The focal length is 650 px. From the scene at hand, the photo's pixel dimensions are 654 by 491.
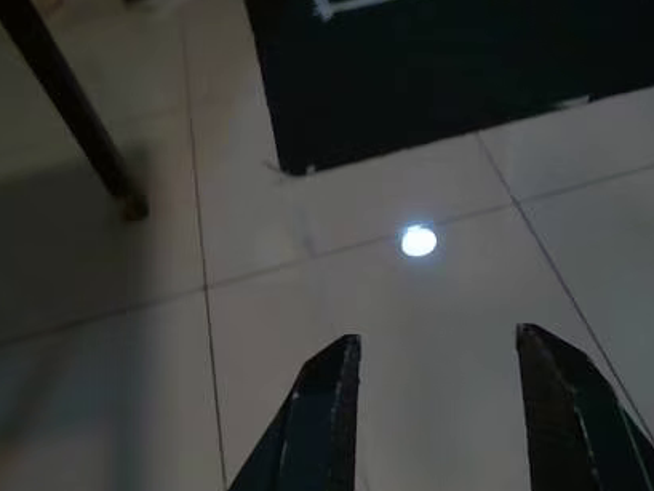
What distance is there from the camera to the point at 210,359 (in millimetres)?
1032

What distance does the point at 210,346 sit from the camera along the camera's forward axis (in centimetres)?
104.9

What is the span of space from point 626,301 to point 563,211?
0.20 metres

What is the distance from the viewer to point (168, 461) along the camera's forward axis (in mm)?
931

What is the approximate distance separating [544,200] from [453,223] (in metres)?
0.16

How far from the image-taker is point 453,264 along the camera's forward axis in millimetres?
1062

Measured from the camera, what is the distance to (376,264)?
3.586 feet

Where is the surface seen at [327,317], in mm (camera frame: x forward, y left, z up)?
(1041, -2, -115)

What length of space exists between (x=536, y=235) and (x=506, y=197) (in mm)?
103

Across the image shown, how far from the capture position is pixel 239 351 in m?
1.03

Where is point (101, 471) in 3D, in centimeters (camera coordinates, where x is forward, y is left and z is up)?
(94.0, 31.3, -31.6)

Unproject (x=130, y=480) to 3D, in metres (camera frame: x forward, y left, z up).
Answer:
(0.922, 0.268, -0.324)

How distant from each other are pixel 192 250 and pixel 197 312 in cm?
14.4

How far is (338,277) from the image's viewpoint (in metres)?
1.09

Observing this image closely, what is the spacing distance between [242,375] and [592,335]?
1.716ft

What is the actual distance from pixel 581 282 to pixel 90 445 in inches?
30.22

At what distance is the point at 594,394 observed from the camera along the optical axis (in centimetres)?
8.2

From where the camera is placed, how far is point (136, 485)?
916 millimetres
